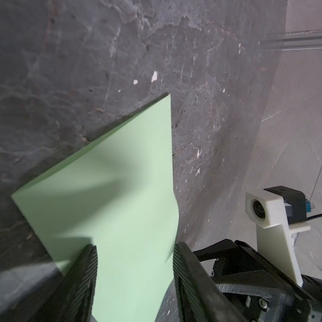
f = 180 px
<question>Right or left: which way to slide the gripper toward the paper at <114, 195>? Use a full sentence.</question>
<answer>To center on the paper at <114, 195>, the arm must translate left.</answer>
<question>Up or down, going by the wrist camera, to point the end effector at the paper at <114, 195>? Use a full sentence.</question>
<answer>Going by the hand-eye camera, the hand must shift toward the paper at <114, 195> up.</answer>
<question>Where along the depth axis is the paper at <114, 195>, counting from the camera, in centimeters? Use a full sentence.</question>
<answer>As far as I can tell, the paper at <114, 195> is 9.9cm from the camera.</answer>
